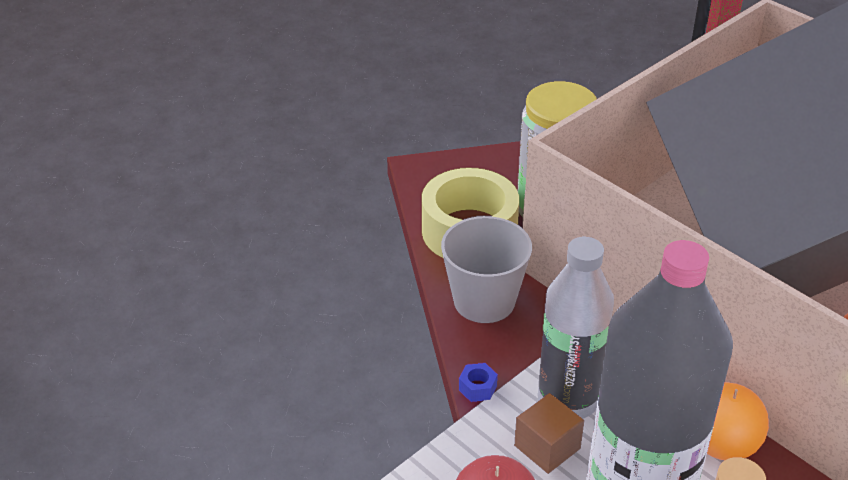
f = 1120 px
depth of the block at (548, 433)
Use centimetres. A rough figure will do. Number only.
97
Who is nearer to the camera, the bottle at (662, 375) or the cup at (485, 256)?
bottle
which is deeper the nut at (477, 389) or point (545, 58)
point (545, 58)
